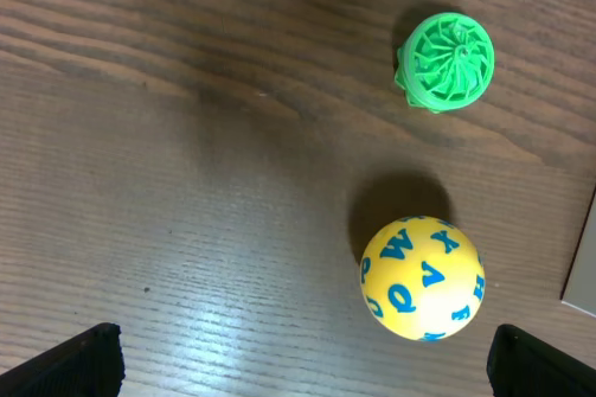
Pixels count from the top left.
fingertip-to-yellow ball distance ... 4.1 in.
left-right and up-down from the gripper axis to the green toy ... Right by 3.1 in, up by 2.2 in.
end effector advance needed to reach the green toy ... 5.9 in.
